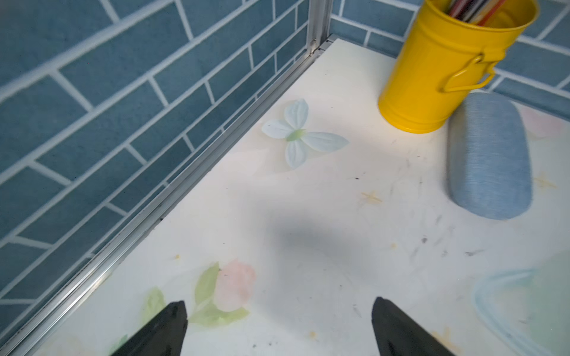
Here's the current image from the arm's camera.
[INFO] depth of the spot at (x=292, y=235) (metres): 0.216
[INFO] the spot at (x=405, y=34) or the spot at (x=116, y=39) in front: spot at (x=116, y=39)
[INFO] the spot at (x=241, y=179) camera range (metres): 0.248
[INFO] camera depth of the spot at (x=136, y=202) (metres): 0.283
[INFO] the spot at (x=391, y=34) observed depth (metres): 0.327
